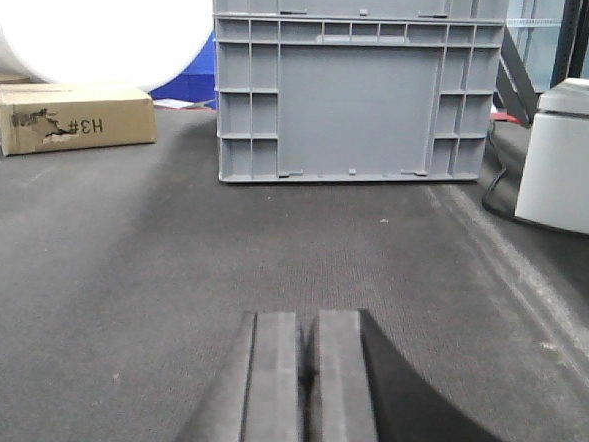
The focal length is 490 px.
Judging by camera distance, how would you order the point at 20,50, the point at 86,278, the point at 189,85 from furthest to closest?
the point at 189,85
the point at 20,50
the point at 86,278

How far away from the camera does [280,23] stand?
24.57 inches

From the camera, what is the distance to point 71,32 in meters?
1.011

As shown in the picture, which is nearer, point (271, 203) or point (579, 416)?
point (579, 416)

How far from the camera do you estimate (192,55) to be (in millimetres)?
1244

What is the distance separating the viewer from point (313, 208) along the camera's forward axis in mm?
627

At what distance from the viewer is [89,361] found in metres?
0.350

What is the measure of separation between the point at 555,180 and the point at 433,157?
0.629ft

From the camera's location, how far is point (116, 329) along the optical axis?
0.387m

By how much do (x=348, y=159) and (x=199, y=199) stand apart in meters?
0.218

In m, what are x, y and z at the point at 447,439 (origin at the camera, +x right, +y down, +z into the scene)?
(0.021, 0.030, 0.069)

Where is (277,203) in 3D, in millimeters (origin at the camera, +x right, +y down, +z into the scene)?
(-22, -23, 644)

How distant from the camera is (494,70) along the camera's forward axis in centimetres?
66.7

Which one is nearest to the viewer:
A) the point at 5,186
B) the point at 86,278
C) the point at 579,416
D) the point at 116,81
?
the point at 579,416

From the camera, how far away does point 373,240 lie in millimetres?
545

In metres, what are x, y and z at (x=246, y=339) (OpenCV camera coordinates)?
(-0.009, 0.024, 0.099)

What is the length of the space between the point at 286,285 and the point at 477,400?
191 mm

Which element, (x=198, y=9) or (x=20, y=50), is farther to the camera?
(x=198, y=9)

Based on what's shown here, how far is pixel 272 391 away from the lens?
0.084 m

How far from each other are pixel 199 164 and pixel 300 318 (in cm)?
46.2

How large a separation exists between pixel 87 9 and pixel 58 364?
0.900 meters

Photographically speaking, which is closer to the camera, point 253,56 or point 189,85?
point 253,56

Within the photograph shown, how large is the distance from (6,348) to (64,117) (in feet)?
1.889
